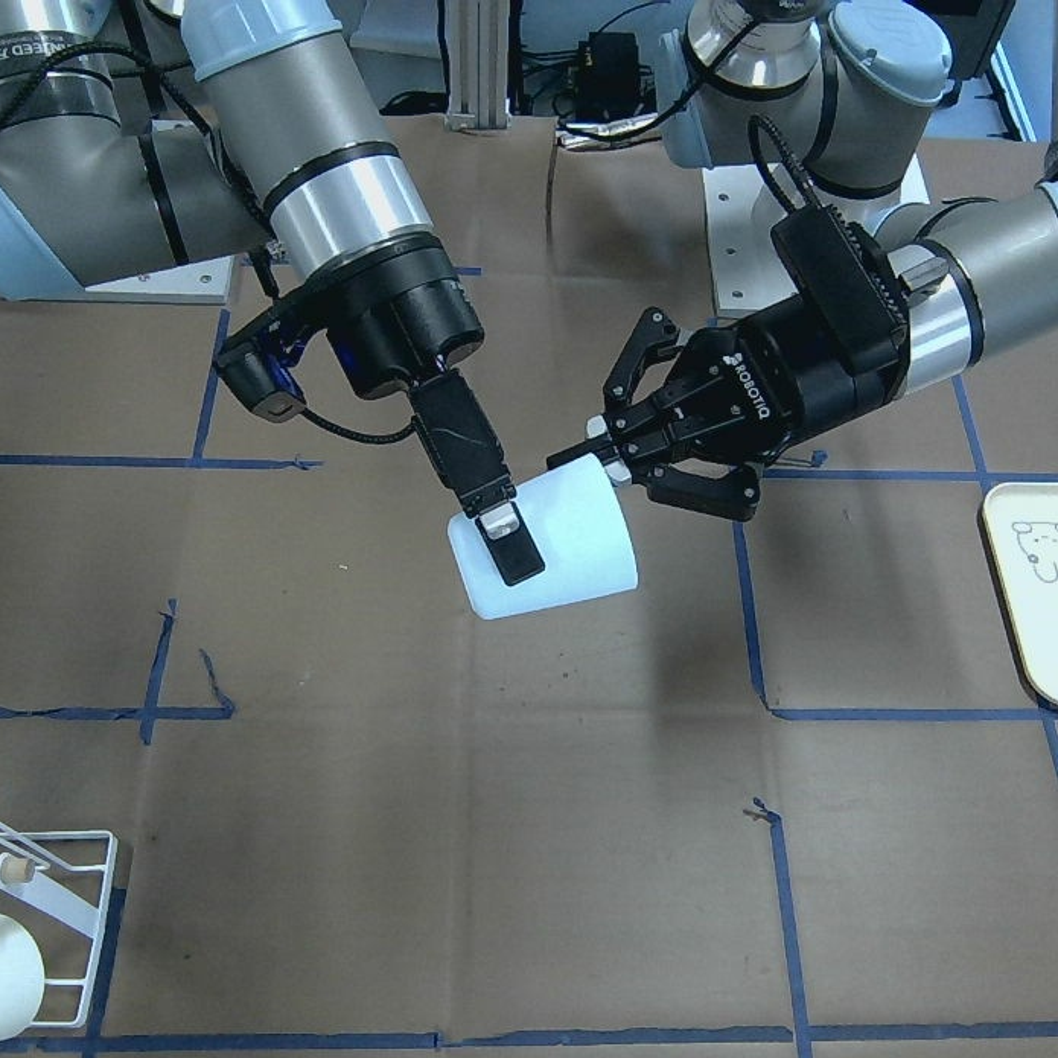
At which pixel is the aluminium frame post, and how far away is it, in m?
(477, 29), 1.085 m
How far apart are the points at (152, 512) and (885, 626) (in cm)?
64.7
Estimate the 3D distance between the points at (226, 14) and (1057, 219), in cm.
42.8
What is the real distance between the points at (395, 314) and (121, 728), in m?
0.481
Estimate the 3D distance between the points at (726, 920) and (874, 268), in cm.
49.5
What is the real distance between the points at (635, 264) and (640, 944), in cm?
67.2
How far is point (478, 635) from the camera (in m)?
0.889
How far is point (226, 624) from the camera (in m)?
0.885
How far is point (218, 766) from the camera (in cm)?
82.7
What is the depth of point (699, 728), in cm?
86.0
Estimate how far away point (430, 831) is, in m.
0.804
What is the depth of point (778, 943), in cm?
77.6
